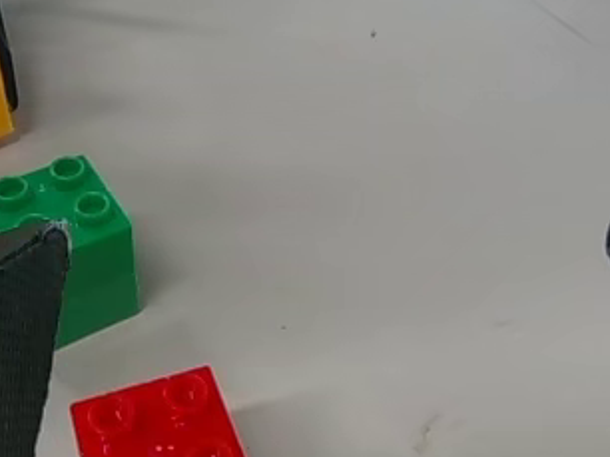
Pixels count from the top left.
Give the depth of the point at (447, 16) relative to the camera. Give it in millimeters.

around 339 mm

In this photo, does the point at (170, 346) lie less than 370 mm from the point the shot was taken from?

yes

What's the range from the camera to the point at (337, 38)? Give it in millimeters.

around 316 mm

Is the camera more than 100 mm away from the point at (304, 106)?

yes

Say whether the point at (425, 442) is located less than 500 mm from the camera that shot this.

yes

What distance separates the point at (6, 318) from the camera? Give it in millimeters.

around 79 mm

